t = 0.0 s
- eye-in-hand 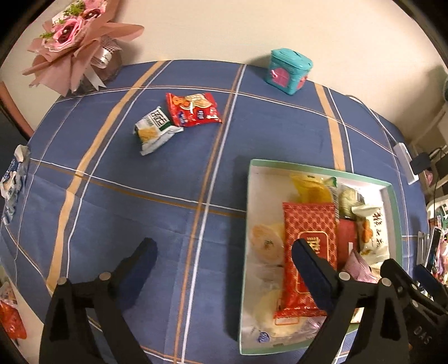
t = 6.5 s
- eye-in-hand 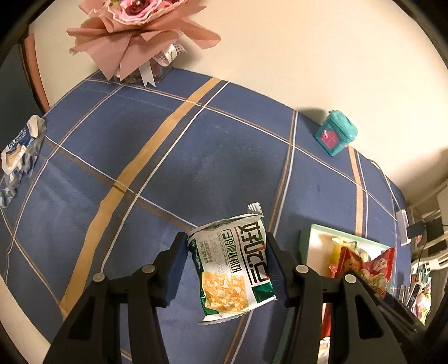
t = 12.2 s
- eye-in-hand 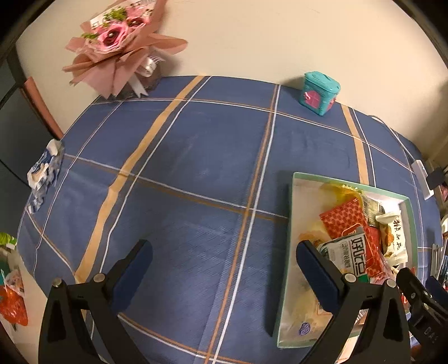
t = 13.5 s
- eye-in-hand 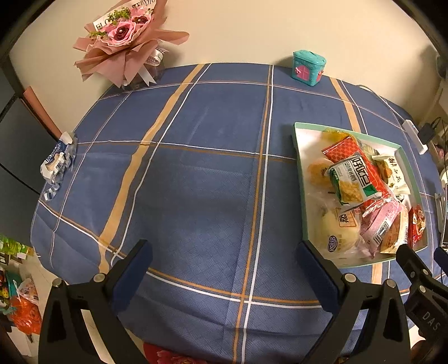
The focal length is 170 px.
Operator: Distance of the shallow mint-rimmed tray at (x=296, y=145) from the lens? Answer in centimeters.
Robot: 24.5 centimetres
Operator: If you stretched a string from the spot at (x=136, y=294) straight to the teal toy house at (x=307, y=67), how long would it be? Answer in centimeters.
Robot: 58.6 centimetres
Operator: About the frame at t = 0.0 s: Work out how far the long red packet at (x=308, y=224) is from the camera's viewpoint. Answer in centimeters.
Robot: 15.3 centimetres
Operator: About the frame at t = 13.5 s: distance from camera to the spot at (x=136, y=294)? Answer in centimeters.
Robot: 19.0 centimetres
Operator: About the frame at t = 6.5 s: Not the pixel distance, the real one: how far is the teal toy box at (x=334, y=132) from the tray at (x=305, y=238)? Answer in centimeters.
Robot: 25.3 centimetres
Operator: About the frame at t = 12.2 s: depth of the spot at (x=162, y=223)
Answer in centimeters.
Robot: 23.0 centimetres
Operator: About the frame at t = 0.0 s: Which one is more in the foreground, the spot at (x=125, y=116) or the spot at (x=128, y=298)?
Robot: The spot at (x=128, y=298)
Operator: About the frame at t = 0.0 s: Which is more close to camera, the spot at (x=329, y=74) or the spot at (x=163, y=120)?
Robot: The spot at (x=163, y=120)
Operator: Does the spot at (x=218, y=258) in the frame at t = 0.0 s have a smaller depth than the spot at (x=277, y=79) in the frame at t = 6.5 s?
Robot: Yep
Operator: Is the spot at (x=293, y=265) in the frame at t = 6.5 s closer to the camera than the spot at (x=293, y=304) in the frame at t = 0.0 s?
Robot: Yep
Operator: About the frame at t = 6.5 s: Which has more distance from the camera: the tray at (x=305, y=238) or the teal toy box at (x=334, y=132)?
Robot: The teal toy box
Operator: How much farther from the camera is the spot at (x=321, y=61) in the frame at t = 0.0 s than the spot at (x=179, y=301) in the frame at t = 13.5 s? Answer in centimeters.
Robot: 10.1 centimetres
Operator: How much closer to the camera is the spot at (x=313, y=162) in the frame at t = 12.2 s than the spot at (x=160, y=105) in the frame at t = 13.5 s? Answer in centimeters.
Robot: 9.8 centimetres
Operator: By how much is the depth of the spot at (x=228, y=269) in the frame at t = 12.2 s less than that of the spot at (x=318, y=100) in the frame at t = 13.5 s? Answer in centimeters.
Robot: 12.1 centimetres
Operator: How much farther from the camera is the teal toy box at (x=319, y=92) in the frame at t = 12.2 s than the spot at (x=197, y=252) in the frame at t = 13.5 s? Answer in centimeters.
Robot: 7.2 centimetres
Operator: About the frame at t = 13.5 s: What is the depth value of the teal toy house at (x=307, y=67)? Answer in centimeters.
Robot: 31.4 centimetres
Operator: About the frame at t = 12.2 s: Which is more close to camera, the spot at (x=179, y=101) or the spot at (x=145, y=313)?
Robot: The spot at (x=145, y=313)
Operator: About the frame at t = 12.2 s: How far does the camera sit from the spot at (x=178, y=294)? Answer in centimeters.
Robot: 18.6 centimetres
